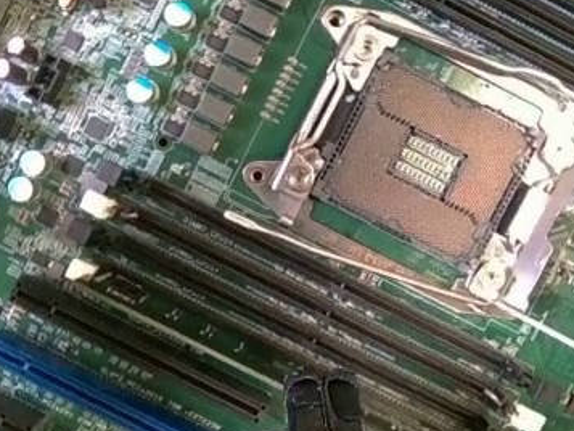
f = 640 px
<question>Is the separation between the green motherboard near <161, 49> and the camera under 17 in?
A) Yes B) No</question>
<answer>A)</answer>
<question>I want to know how far the point at <114, 161> is from the camera.
A) 8.1 in B) 11.4 in</question>
<answer>A)</answer>
<question>Compute the norm of the vector from the point at <18, 370> to the green motherboard near <161, 49>.
A) 4.4 in B) 2.6 in C) 1.5 in</question>
<answer>A)</answer>
<question>Please report the distance between the lens and the point at <454, 26>.
A) 24.1 in B) 8.0 in C) 4.6 in D) 13.9 in</question>
<answer>B)</answer>
<question>how far apart the point at <320, 205> and the point at <417, 160>
A) 2.0 in B) 1.4 in</question>
<answer>B)</answer>
<question>Estimate the distance from the camera to the point at <320, 205>.
A) 5.1 in B) 8.1 in</question>
<answer>B)</answer>
<question>If you measured straight from the point at <114, 161> to the point at <507, 277> with a ruler, what would you get?
A) 5.2 in B) 10.9 in</question>
<answer>A)</answer>
